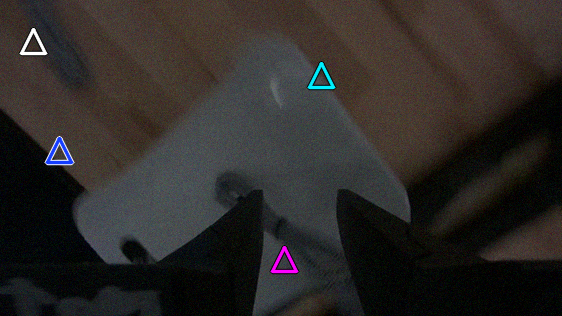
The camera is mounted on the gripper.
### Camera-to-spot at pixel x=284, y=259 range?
Around 24.2 cm

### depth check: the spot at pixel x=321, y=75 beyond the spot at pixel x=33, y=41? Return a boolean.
False

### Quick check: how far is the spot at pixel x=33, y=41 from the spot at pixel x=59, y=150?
Around 10.3 cm

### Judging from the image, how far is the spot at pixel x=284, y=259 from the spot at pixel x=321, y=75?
Around 15.4 cm

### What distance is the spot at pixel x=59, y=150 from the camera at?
Around 28.5 cm

